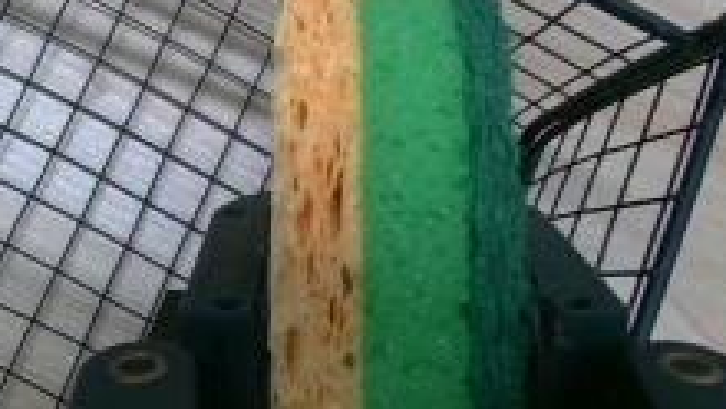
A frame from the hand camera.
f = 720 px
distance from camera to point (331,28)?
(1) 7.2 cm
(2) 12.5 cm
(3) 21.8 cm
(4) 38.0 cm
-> 1
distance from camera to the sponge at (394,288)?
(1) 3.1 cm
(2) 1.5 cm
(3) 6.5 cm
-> 3
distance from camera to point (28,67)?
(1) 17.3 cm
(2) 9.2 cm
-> 1
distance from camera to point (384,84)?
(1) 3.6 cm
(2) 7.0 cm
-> 2
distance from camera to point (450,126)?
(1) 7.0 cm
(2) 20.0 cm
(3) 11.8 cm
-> 1
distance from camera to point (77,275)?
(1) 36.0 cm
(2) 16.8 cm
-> 2
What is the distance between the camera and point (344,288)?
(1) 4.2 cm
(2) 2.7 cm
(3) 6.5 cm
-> 3
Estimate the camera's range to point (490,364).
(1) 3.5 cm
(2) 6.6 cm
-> 2
